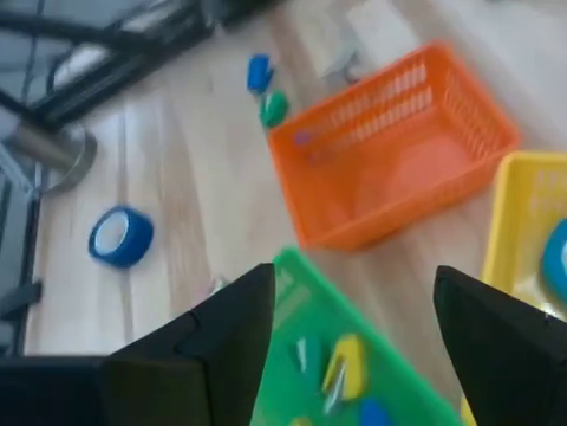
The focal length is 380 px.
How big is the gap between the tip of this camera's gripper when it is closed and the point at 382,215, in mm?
144

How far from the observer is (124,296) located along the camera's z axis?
0.39m

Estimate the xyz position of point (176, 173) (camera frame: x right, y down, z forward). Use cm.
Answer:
(-11.5, -4.3, 43.1)

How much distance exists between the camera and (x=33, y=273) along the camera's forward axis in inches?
18.43

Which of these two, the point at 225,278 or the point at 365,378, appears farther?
the point at 225,278

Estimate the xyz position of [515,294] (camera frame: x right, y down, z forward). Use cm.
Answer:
(14.6, 5.1, 22.7)

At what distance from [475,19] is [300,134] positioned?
19.8 centimetres

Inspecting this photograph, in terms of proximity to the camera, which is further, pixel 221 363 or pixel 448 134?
pixel 448 134

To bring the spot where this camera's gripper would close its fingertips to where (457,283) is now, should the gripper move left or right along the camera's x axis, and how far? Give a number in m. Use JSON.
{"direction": "right", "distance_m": 0.020}

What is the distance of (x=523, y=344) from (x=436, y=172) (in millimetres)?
246

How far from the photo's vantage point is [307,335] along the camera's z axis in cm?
26.8

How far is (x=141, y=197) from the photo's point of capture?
442 millimetres

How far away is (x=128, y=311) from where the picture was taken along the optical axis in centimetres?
37.8

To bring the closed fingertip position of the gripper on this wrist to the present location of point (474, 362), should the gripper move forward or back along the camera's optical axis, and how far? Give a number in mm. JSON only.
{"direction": "back", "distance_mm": 29}

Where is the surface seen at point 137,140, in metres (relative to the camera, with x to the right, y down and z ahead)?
(-0.179, -0.090, 0.493)

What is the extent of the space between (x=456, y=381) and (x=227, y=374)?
210 millimetres

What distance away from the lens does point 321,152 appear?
330mm

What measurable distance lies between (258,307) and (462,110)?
25.4 cm

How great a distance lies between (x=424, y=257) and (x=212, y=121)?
285mm

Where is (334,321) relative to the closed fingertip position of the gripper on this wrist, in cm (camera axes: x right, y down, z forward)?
(1.7, 6.0, 17.0)

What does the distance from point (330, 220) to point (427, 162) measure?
3.53 inches

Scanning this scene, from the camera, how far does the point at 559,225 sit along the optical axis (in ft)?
0.69

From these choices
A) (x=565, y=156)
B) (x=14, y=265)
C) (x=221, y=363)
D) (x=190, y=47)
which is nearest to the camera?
(x=221, y=363)

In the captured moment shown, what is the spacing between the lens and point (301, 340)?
270 millimetres

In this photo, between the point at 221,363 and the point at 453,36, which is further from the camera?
the point at 453,36

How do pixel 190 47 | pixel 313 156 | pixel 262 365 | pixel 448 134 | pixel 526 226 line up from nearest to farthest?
1. pixel 262 365
2. pixel 526 226
3. pixel 448 134
4. pixel 313 156
5. pixel 190 47

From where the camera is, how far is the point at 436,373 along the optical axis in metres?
0.23
